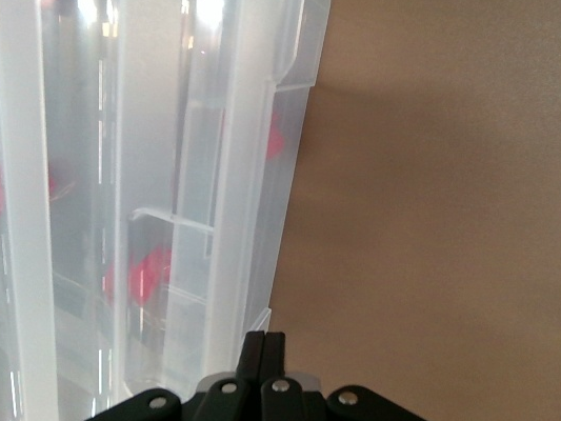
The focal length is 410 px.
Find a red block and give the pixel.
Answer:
(142,279)

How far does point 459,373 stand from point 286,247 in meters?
0.159

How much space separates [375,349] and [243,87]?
24.1cm

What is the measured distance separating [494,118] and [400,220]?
8.9cm

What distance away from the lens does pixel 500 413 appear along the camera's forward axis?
29.3cm

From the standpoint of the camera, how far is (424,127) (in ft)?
0.865

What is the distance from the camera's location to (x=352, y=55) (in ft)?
0.881

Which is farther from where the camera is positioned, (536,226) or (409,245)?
(409,245)

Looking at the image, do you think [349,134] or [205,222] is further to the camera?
[349,134]

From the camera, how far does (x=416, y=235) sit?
0.934ft

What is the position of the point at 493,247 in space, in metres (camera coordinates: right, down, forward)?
(0.142, 0.025, 0.266)

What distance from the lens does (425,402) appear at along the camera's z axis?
0.314 meters

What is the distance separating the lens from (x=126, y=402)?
109mm

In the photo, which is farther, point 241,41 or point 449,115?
point 449,115

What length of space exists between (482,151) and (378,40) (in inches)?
3.84

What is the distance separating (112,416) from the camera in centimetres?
10.6

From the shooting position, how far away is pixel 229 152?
6.70 inches

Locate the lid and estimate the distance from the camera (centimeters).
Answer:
[254, 163], 17.3 centimeters

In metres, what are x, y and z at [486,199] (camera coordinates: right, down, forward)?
(0.135, -0.007, 0.260)
